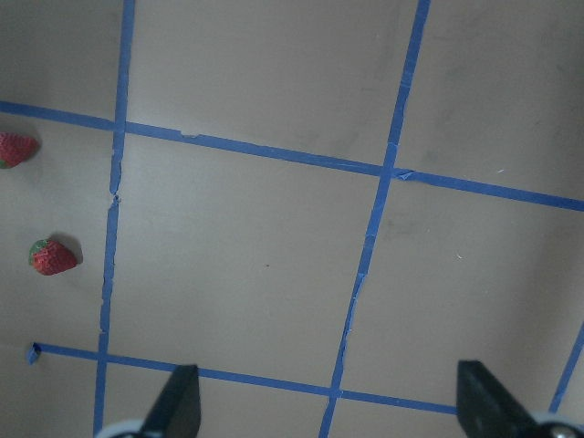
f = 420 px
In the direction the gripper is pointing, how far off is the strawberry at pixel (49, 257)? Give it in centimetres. 21.8 centimetres.
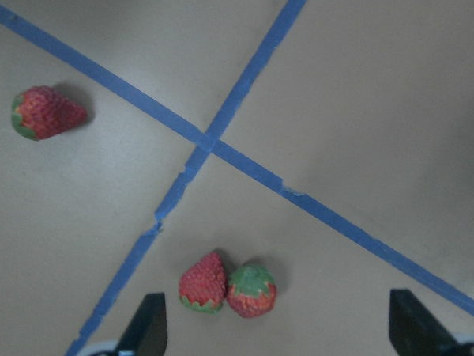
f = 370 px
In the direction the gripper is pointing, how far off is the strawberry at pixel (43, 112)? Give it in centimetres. 5.1 centimetres.
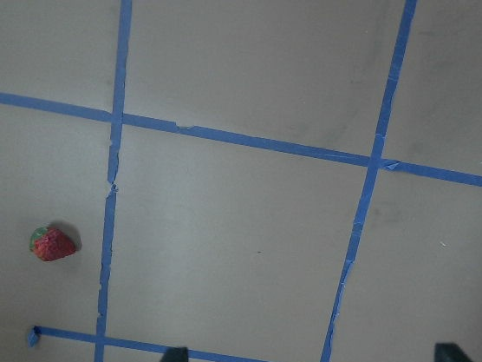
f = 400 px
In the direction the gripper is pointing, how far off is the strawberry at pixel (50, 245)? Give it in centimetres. 21.4 centimetres.
